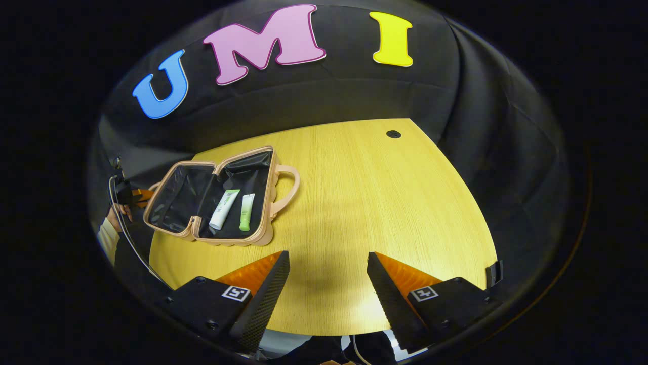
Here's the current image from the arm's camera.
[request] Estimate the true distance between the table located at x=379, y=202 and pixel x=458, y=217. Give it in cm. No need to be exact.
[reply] approx. 22cm
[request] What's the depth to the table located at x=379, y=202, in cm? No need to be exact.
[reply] approx. 37cm
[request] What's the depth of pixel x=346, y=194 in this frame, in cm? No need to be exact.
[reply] approx. 40cm
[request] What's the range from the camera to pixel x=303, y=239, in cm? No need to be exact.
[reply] approx. 34cm
